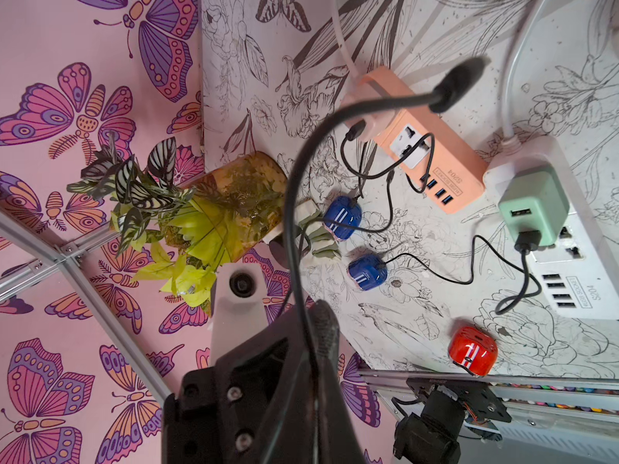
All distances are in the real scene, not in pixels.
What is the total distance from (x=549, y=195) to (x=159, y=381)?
2.482ft

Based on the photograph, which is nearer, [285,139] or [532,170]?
[532,170]

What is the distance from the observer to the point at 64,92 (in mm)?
409

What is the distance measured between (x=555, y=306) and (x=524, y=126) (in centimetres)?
16.5

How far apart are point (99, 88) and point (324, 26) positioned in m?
0.397

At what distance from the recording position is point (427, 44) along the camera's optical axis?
23.2 centimetres

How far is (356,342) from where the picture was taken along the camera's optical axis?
689mm

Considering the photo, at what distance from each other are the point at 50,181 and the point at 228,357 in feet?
1.926

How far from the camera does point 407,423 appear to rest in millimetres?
470

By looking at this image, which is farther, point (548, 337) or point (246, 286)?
point (548, 337)

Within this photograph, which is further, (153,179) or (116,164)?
(153,179)

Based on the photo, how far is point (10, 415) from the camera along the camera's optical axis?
0.544 metres

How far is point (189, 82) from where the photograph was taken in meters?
0.549

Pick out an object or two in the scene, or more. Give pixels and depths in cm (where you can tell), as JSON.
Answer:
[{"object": "peach power strip", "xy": [438, 162], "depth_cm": 25.2}, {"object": "thin black cable", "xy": [290, 225]}, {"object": "long white power strip", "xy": [577, 281], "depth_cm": 22.4}, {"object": "mint green charger block", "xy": [533, 204], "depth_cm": 17.5}]

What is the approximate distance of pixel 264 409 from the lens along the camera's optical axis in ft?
0.438

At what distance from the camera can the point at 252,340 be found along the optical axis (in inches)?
5.57

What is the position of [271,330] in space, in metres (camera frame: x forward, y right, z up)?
(0.131, -0.019, -0.046)

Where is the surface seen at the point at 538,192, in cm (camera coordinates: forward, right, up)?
(17.5, 15.7, 2.5)
